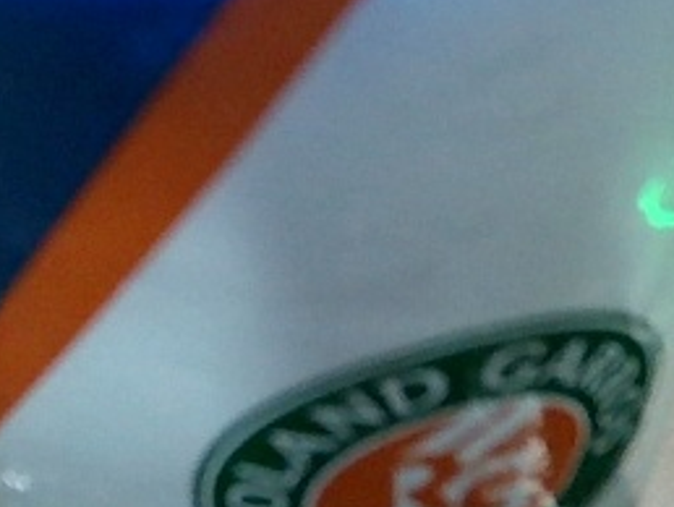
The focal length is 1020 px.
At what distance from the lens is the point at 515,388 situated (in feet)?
0.244

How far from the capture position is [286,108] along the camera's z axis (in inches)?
2.25

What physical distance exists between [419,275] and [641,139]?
39mm

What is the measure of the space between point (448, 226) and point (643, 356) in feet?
0.255

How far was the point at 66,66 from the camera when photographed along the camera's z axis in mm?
62

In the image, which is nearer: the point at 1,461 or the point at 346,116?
the point at 346,116

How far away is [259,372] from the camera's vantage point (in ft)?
0.214

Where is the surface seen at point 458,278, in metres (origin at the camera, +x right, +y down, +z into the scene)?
(0.008, 0.001, 0.066)

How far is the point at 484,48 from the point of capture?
0.063m

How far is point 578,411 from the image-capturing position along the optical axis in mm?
82

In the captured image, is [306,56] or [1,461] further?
[1,461]

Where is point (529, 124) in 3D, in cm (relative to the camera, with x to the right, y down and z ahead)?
(1.3, -0.9, 6.9)

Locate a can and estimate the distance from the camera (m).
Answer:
(317, 145), 0.057 m

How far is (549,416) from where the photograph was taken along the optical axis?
8.0 cm

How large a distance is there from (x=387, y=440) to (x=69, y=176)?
0.089ft

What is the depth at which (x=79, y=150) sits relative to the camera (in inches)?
2.48

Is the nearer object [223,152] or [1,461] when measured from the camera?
[223,152]
